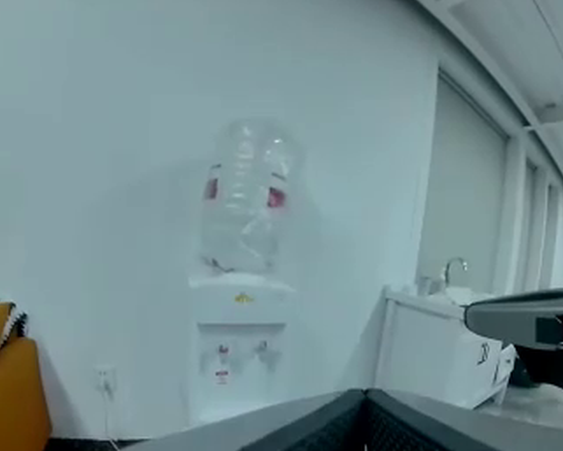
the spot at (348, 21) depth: 1.29 meters
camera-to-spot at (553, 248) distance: 2.59 meters
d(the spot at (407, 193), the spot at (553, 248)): 3.47 meters
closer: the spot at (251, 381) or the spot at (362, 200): The spot at (251, 381)
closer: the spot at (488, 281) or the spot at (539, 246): The spot at (488, 281)
